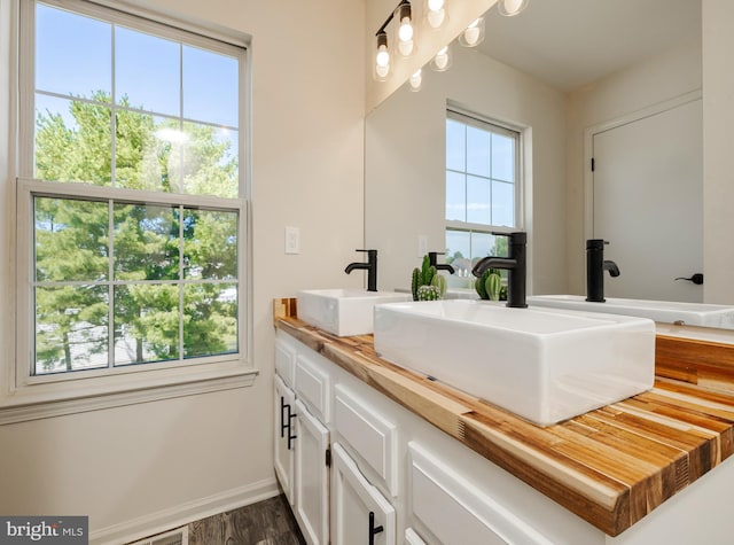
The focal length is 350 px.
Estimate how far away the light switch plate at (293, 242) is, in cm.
172.6
